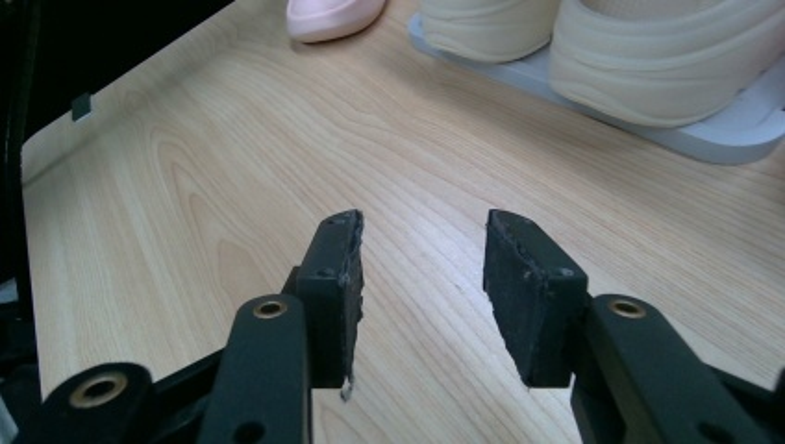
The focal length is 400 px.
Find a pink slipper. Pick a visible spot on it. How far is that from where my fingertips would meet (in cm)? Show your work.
Where the fingertips would meet: pixel (423, 252), depth ≈ 11.2 cm
Pink slipper: pixel (323, 21), depth ≈ 32.3 cm
Ahead = object depth - fingertip depth = 32.3 - 11.2 = 21.1 cm
Right of the fingertips ≈ -6.4 cm
Down from the fingertips ≈ -17.1 cm
Total distance = √(ahead² + right² + down²) = √(21.1² + (-6.4)² + (-17.1)²) = 27.9 cm
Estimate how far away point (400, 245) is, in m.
0.211
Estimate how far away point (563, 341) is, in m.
0.077
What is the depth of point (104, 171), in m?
0.339
